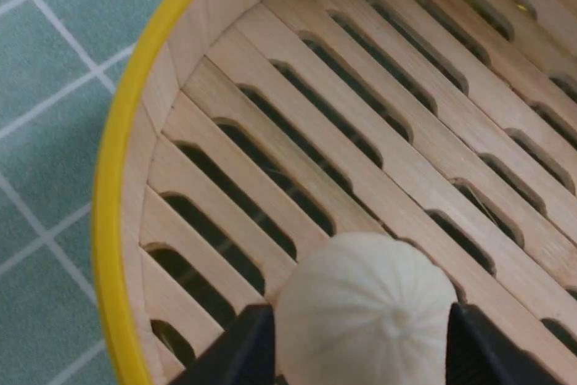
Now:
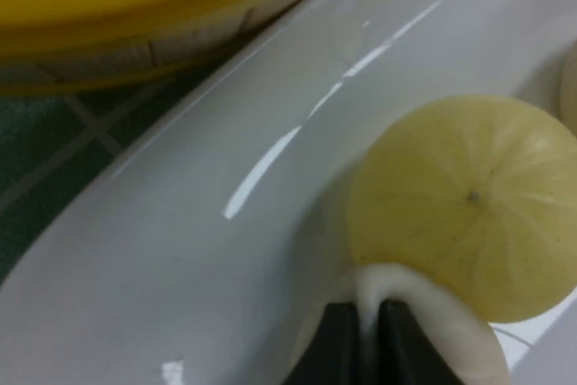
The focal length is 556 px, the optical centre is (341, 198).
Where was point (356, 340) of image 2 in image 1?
on the gripper
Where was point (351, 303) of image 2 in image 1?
on the gripper
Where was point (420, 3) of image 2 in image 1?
out of view
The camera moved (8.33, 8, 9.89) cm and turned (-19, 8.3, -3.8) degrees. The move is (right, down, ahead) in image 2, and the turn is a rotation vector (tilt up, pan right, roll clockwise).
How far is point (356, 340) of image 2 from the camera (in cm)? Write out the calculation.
Match in image 1: it moves with the camera, so can't triangulate
Depth ≈ 10.1 cm
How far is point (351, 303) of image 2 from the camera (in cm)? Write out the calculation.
Match in image 1: it moves with the camera, so can't triangulate
Depth ≈ 11.4 cm
